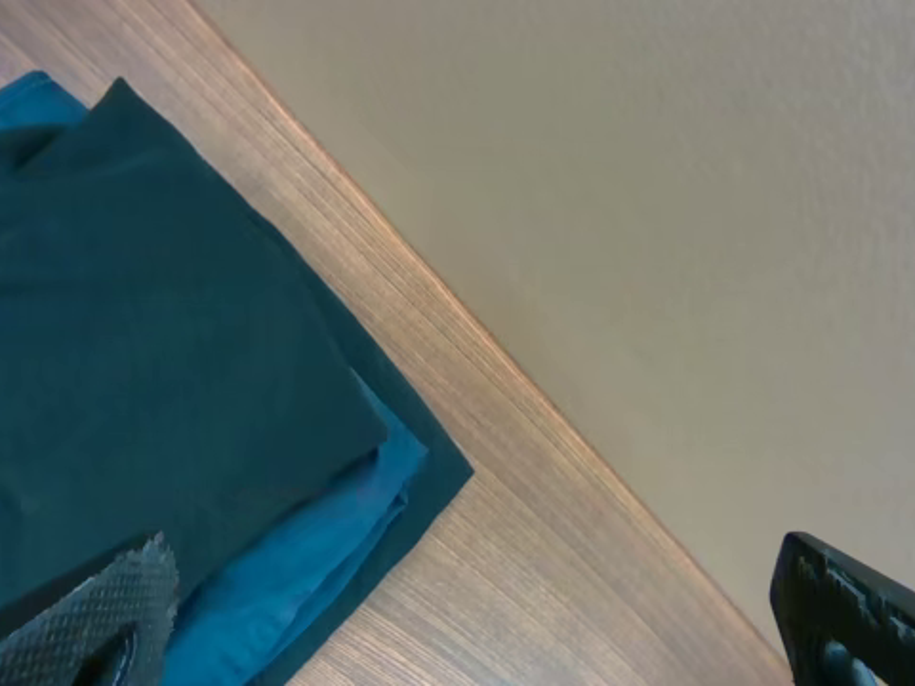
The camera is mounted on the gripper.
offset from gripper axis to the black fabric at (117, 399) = 12.8 cm to the left and 4.2 cm down
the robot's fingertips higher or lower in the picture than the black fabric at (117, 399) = lower
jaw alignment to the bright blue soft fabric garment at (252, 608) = 9.7 cm to the left and 14.6 cm down
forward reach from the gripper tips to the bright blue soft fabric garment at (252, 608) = 11.6 cm
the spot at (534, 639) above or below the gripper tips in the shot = below
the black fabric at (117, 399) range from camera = 21.9 cm
